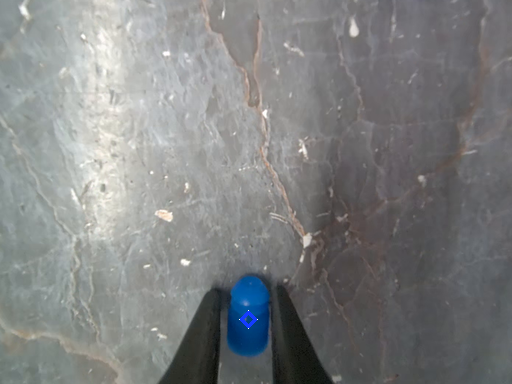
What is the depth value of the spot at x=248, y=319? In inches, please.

3.5 in

